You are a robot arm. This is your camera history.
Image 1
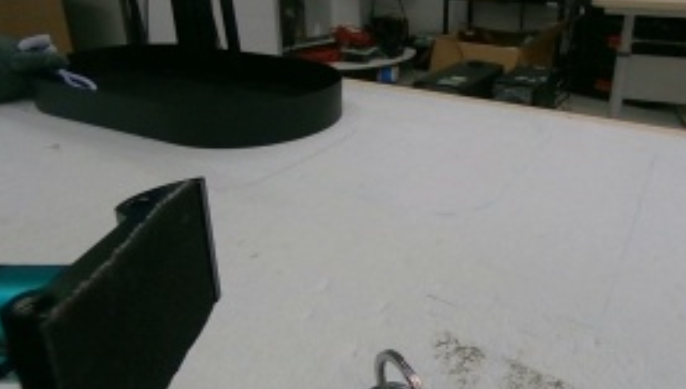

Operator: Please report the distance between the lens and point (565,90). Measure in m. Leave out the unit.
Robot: 2.69
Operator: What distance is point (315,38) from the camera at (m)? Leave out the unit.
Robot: 3.11
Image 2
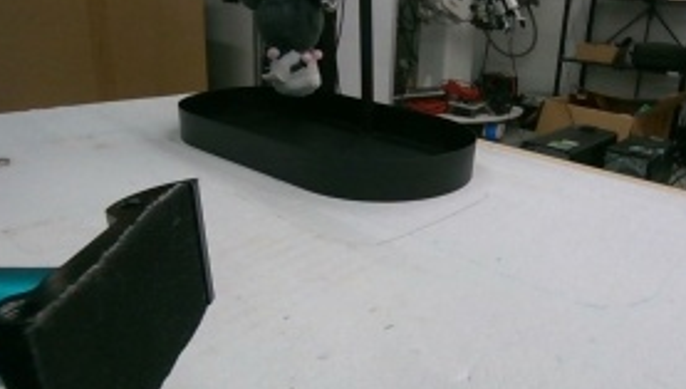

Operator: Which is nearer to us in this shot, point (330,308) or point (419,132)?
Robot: point (330,308)
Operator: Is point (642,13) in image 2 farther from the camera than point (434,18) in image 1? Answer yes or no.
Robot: No
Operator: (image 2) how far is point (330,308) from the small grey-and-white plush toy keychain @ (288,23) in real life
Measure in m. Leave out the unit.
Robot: 0.35
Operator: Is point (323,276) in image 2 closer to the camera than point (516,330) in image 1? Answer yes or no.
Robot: No
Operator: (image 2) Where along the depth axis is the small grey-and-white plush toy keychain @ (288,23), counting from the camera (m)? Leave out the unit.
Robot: 0.51
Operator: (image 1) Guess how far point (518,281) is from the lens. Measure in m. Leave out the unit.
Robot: 0.23
